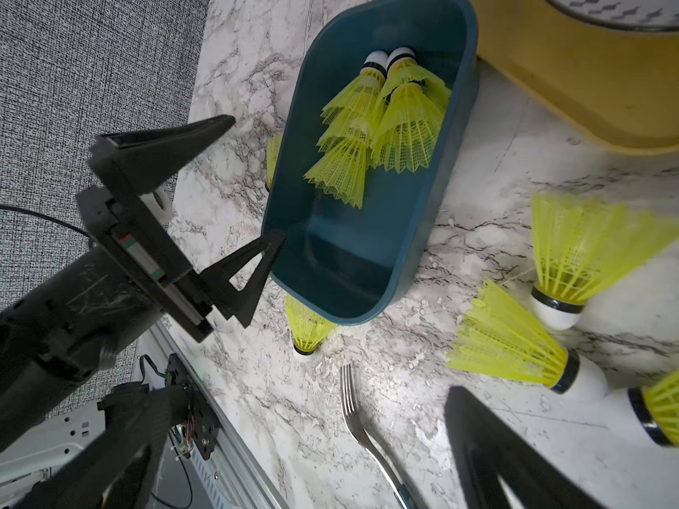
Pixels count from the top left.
<question>How far is the surface at <246, 370> away from the surface at <425, 455> in m? Digits only.</question>
<answer>0.263</answer>
<question>What's the z-distance of the surface at <63, 275> from the camera in m? Digits only.</question>
<answer>0.145</answer>
<question>What is the distance between the camera and the surface at <246, 370> in m? Digits only.</question>
<answer>0.415</answer>
<question>Which is the closer of the two, the surface at <425, 455> or the surface at <592, 400>?</question>
<answer>surface at <592, 400></answer>
<question>Distance from the surface at <398, 230> to the surface at <592, 400> in m? Digits only.</question>
<answer>0.165</answer>
<question>Note to self: check how much farther the surface at <398, 230> is from the camera than the surface at <391, 124>. Measure in m. Digits only.</question>
<answer>0.045</answer>
<question>Range to the surface at <285, 177> in m? Digits only.</question>
<answer>0.295</answer>
<question>How long would a straight line from the surface at <285, 177> to the surface at <391, 124> be in m? Digits only.</question>
<answer>0.118</answer>
